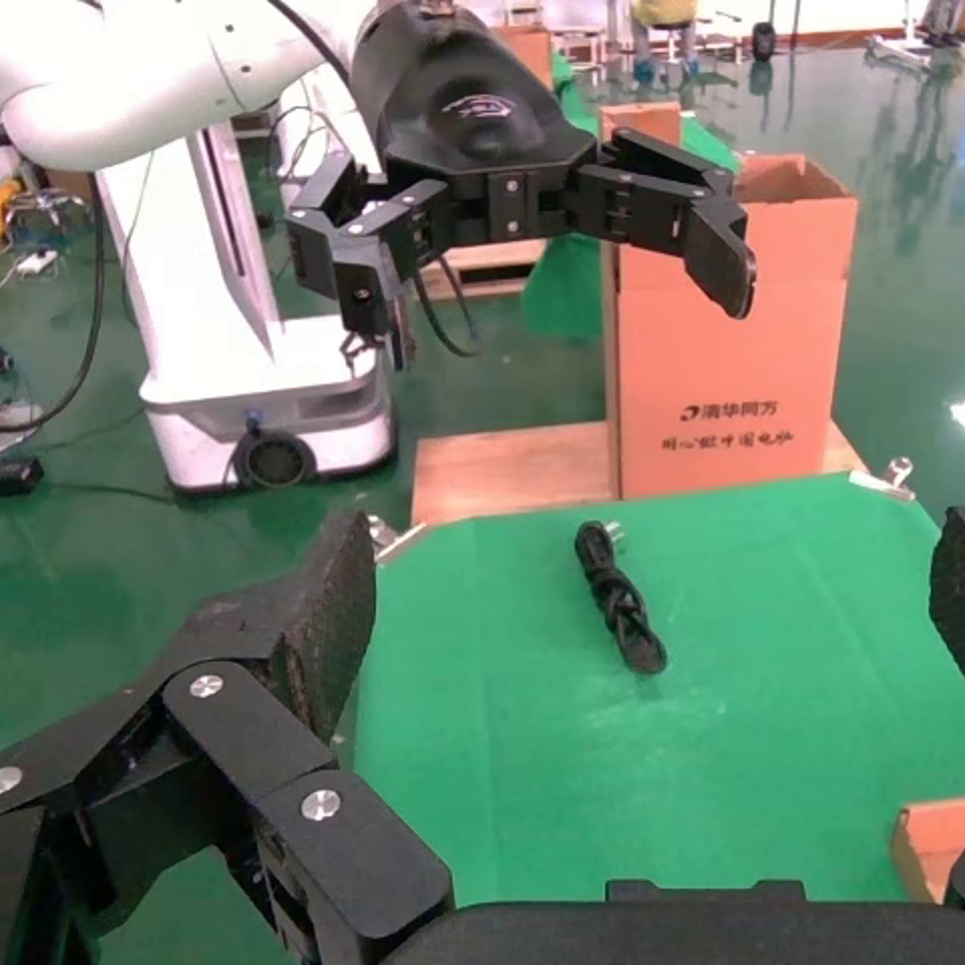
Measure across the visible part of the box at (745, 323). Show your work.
Physical size ~ 39.8 cm
Edge pixels: (613, 330), (842, 318)
Size in the image = sqrt((842 - 613)**2 + (330 - 318)**2) = 229 px
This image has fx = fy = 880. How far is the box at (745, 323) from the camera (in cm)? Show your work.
Distance from the camera = focal length * physical size / size in the image = 880 * 39.8 / 229 = 152.9 cm
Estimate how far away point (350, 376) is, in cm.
220.3
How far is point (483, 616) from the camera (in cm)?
84.8
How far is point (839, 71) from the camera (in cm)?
571.1
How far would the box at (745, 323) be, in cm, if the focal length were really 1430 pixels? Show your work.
Distance from the camera = focal length * physical size / size in the image = 1430 * 39.8 / 229 = 248.5 cm
